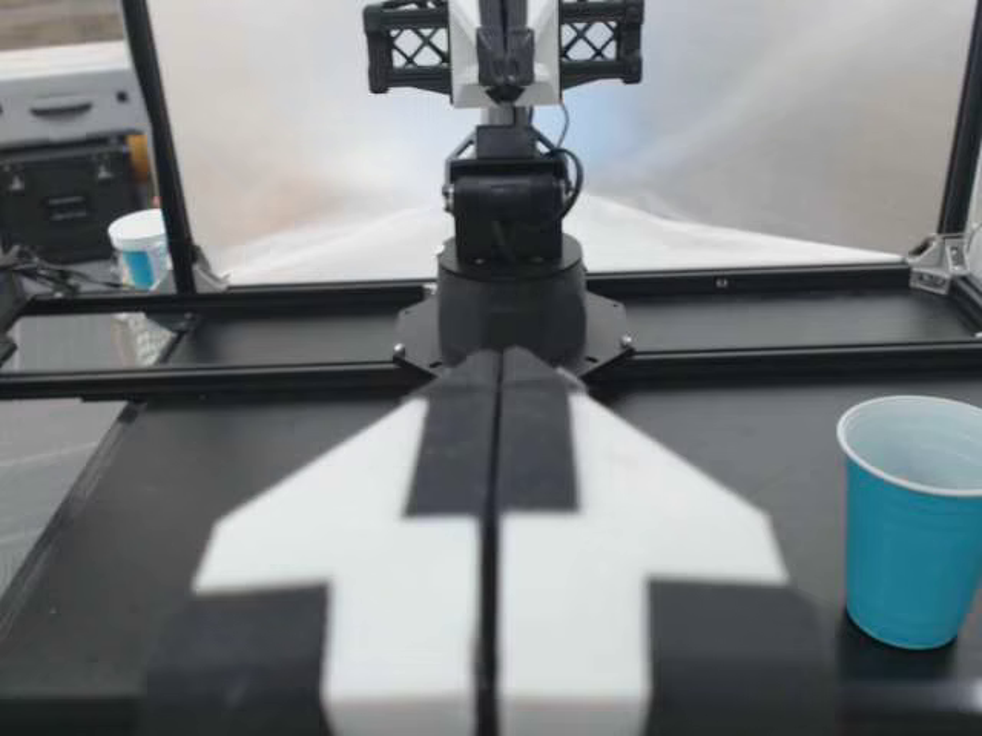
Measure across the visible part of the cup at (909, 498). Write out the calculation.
Physical size ≈ 14.0 cm
Edge pixels: (909, 396), (909, 649)
Apparent size = 649 - 396 = 253 px
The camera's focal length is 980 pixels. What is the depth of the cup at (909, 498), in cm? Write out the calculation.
Depth = focal length · physical size / apparent size = 980 · 14.0 / 253 = 54.2 cm
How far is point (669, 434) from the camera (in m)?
0.754
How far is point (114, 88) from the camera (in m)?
2.433
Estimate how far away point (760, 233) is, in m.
1.047
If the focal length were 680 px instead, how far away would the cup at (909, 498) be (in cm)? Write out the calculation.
Depth = focal length · physical size / apparent size = 680 · 14.0 / 253 = 37.6 cm
